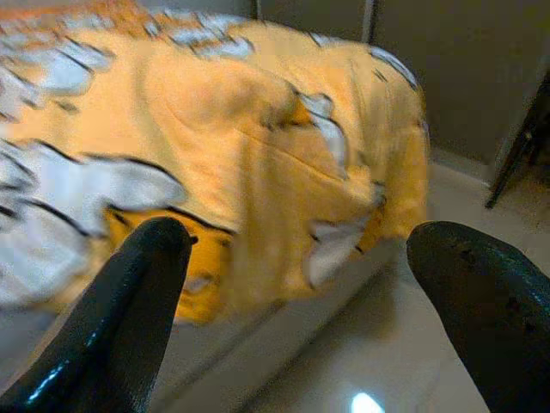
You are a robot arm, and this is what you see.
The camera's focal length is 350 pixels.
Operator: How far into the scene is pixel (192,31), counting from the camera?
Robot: Pixel (192,31) sits about 0.828m away.
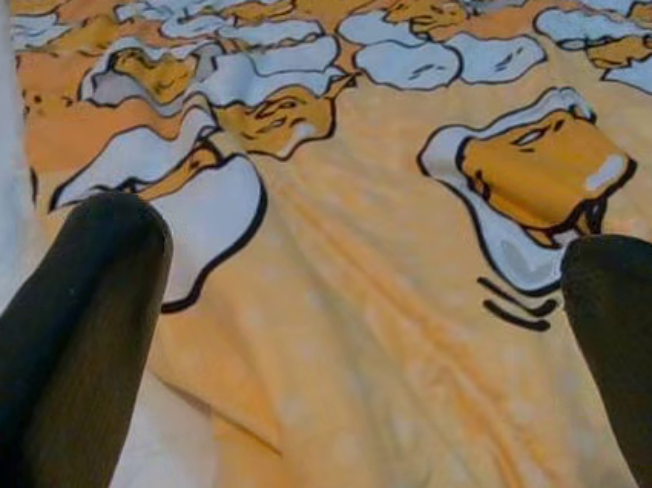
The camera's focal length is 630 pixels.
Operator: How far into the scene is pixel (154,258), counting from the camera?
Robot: Pixel (154,258) sits about 0.095m away.
